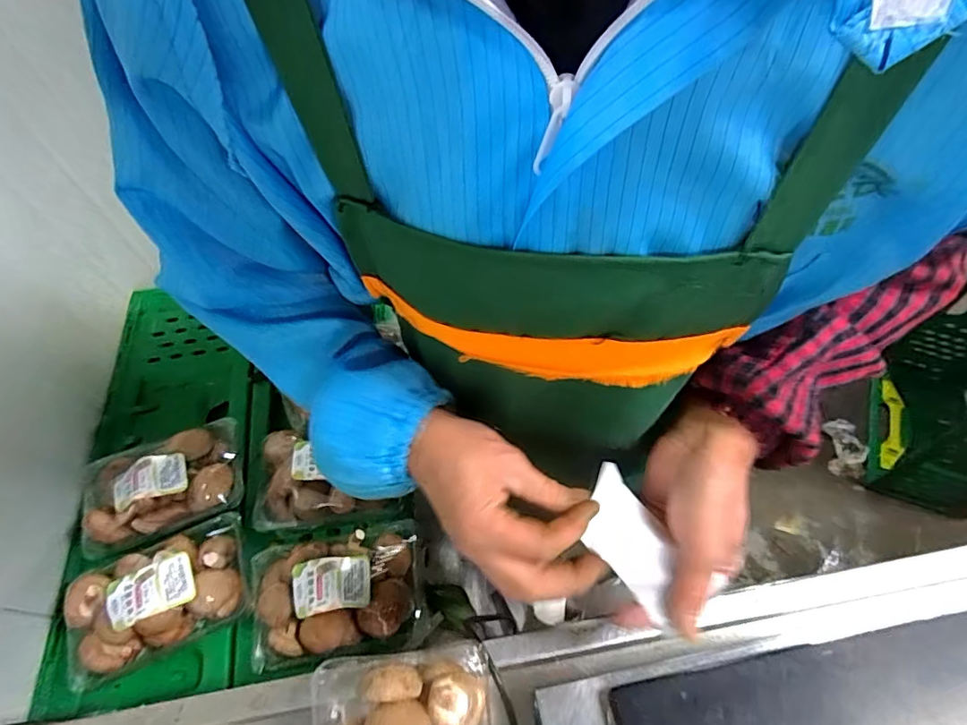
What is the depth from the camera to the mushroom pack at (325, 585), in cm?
55.8
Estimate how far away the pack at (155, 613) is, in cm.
56.4
